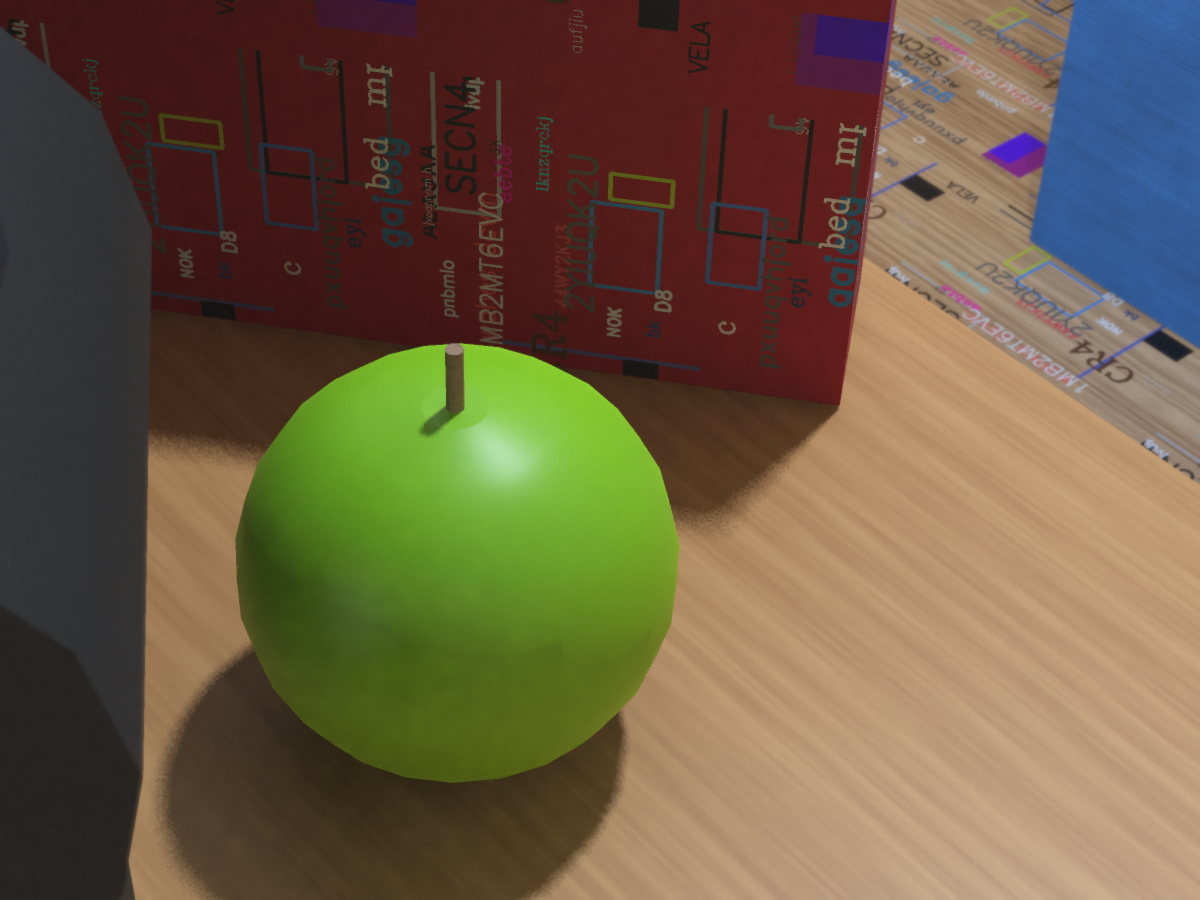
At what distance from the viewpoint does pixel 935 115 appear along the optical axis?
213.8cm

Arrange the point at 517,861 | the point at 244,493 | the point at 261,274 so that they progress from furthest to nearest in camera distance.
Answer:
the point at 261,274 > the point at 244,493 > the point at 517,861

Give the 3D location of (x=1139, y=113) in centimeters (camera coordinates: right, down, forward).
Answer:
(43.0, -26.8, 182.8)

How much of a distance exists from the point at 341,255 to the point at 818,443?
0.089m

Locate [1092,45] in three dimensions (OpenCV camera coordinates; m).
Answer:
(0.394, -0.324, 1.837)

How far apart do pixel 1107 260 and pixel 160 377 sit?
1609 millimetres

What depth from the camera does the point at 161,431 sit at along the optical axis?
39.4 cm

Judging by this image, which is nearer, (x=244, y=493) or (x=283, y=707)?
(x=283, y=707)

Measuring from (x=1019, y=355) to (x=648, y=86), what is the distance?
154.8 centimetres

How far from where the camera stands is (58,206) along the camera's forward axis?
0.173 meters

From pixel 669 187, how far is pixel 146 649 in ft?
0.370

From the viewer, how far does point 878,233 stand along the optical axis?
1.998 m

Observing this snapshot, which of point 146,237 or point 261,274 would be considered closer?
point 146,237

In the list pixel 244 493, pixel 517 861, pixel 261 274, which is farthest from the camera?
pixel 261 274

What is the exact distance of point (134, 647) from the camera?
0.157 metres

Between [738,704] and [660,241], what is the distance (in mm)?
83

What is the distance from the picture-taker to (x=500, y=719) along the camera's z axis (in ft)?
1.008

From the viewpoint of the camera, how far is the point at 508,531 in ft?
0.988

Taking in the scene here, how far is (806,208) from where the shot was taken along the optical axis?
1.235ft

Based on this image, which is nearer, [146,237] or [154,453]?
[146,237]

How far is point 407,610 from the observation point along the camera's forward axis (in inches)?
11.81

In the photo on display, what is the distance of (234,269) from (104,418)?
0.810 feet

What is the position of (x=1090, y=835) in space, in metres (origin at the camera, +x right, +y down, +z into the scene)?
(0.071, 0.056, 0.334)
